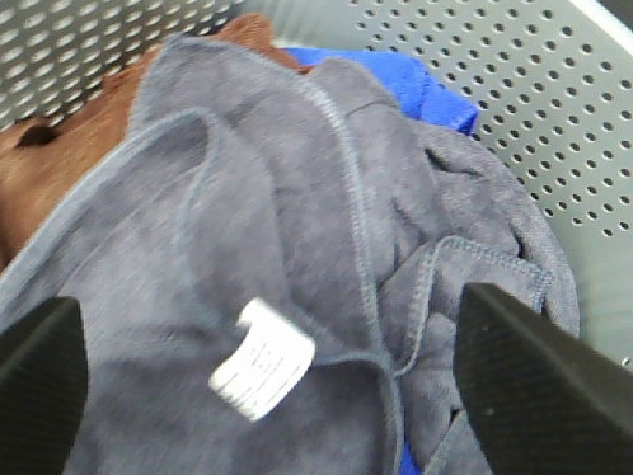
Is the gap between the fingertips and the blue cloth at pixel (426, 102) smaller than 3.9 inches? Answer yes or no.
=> No
